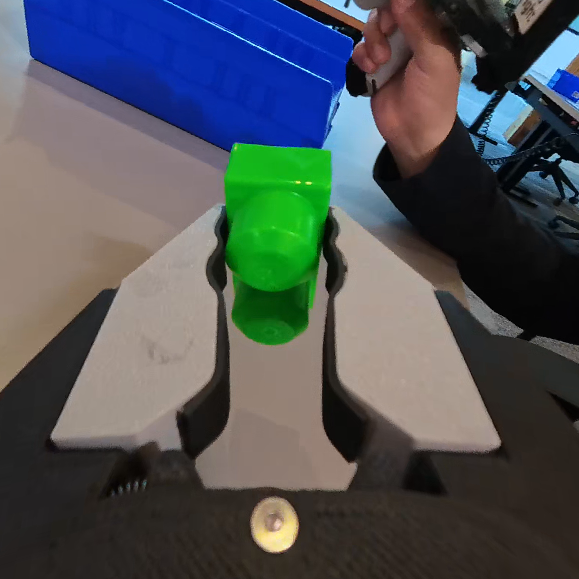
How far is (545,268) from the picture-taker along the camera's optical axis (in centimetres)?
41.3

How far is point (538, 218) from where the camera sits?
2.870m

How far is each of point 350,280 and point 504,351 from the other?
0.113ft

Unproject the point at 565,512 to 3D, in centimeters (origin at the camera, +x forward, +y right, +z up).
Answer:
(6.0, 3.7, -2.9)

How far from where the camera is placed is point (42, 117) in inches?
11.70

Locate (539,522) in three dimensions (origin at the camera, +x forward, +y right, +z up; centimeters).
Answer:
(5.9, 3.3, -3.0)

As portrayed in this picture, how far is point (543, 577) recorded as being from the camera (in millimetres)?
51

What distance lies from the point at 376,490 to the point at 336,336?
30mm

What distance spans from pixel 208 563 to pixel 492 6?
35.1cm

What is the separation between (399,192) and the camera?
39.1cm

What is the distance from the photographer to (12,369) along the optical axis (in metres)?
0.179

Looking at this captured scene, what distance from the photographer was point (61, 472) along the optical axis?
0.201ft

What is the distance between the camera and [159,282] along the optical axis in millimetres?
95

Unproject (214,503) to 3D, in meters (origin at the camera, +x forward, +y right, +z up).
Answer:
(0.055, -0.010, -0.027)

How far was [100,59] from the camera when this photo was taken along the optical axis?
12.98 inches
